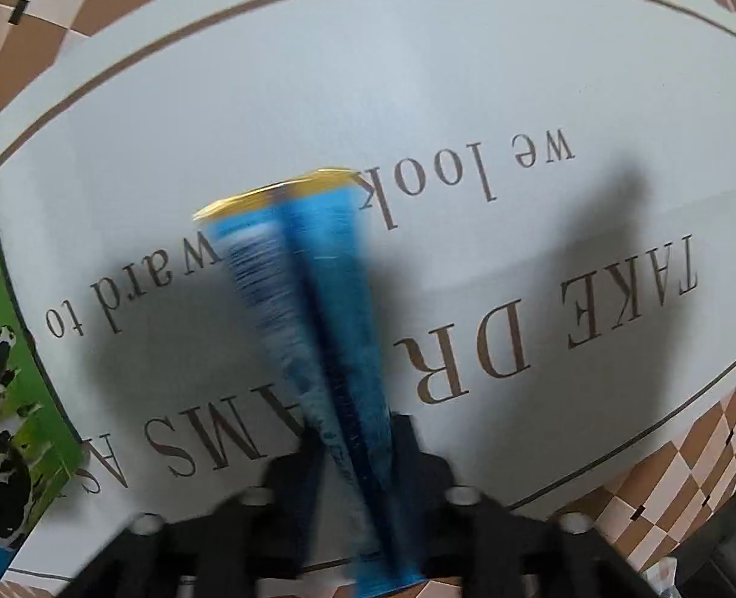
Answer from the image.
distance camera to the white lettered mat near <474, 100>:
13 cm
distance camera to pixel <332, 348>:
10 cm
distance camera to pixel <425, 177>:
13 cm
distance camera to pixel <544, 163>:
13 cm
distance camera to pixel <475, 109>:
13 cm
